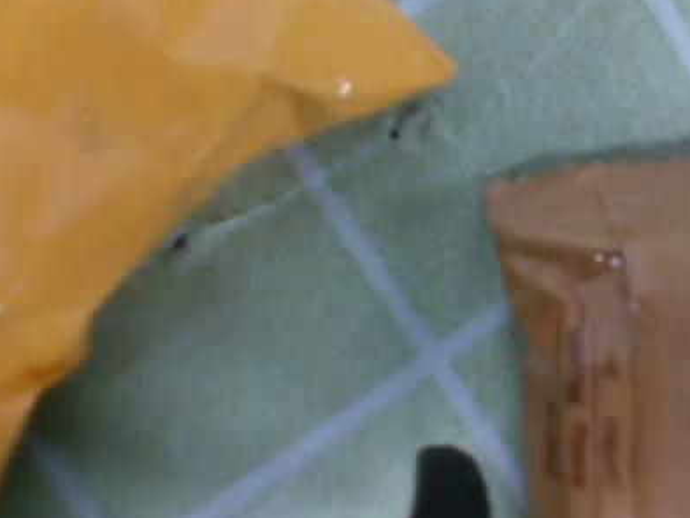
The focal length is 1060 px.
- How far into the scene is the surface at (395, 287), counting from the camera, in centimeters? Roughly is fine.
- 14 centimeters
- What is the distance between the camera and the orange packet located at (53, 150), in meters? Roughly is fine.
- 0.11 meters
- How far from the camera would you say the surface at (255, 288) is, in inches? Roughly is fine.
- 5 inches
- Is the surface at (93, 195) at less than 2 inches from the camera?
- No
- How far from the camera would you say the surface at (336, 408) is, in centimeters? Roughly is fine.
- 14 centimeters
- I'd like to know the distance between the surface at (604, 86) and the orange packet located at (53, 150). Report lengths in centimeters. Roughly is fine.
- 7 centimeters
